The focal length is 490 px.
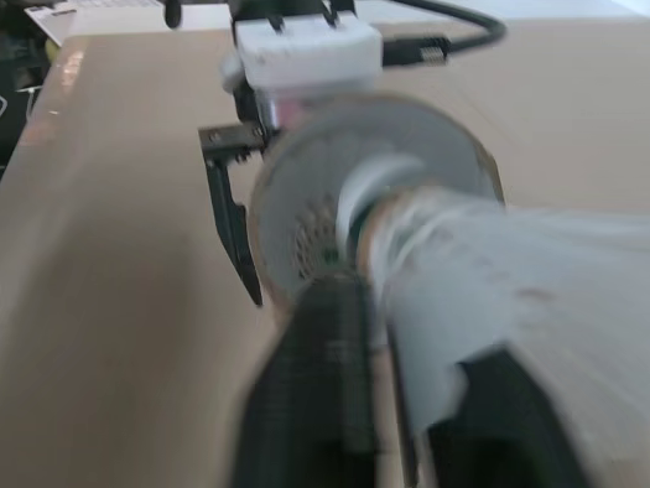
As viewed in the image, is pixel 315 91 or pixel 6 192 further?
pixel 6 192

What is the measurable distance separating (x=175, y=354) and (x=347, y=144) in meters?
0.155

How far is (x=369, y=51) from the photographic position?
0.153m

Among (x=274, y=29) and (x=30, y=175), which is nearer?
(x=274, y=29)

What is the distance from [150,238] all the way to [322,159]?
0.664 feet

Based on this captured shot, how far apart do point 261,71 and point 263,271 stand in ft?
0.215

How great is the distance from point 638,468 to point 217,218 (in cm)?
19.8

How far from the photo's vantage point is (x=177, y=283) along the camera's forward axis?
0.869 ft

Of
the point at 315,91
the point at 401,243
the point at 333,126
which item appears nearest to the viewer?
the point at 401,243

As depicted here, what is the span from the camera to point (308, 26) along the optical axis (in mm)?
167

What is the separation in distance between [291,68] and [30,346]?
0.187 metres

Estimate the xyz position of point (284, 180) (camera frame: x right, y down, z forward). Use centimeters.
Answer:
(-1.0, -1.6, 11.9)

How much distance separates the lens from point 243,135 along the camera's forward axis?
0.206 meters

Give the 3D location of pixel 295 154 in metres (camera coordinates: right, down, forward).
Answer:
(-0.007, -0.022, 0.118)

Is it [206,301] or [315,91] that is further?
[206,301]

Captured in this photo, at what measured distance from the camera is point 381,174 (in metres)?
0.110

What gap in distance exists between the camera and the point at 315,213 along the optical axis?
12.4 cm

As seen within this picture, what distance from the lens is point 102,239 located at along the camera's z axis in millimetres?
292

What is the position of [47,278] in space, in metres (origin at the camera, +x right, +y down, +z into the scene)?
(-0.152, 0.019, 0.269)

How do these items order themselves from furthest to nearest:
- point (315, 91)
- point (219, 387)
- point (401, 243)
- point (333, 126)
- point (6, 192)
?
point (6, 192) > point (219, 387) > point (315, 91) > point (333, 126) > point (401, 243)

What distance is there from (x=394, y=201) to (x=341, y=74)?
73 millimetres

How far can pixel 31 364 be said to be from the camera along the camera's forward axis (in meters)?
0.227

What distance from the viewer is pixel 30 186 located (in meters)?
0.333
